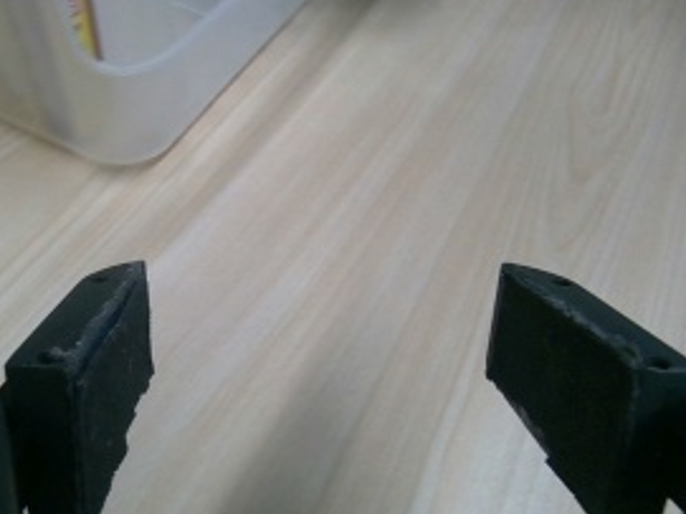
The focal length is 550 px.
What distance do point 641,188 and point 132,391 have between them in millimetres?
236

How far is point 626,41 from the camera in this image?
32.3cm

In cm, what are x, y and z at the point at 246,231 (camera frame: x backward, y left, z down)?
(-19.5, 3.5, -0.9)

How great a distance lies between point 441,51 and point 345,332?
0.564 feet

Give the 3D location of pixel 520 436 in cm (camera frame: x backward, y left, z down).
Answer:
(-17.2, -5.2, 5.4)

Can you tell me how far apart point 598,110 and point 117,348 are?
26.8 cm

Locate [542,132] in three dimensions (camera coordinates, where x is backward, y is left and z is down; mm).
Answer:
(-261, -89, -56)

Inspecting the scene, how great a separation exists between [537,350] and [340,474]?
0.271 feet

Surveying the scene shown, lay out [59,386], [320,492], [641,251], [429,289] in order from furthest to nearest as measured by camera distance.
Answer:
[641,251] > [429,289] > [320,492] > [59,386]

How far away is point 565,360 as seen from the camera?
3.37 inches

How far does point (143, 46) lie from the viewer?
24.2 cm

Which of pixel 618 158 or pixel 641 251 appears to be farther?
pixel 618 158

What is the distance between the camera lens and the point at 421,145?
240 millimetres

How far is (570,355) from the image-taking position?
0.09 metres

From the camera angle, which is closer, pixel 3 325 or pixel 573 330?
pixel 573 330

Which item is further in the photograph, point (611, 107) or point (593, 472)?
point (611, 107)

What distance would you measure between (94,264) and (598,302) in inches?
5.83

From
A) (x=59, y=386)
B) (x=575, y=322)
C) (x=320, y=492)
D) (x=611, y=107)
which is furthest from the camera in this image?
(x=611, y=107)

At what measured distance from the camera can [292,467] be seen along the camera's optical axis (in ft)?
0.50

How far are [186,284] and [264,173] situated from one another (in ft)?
0.19

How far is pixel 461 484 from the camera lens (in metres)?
0.16

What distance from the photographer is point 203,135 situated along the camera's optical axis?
0.717 ft

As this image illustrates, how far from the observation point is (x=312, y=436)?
0.16 m
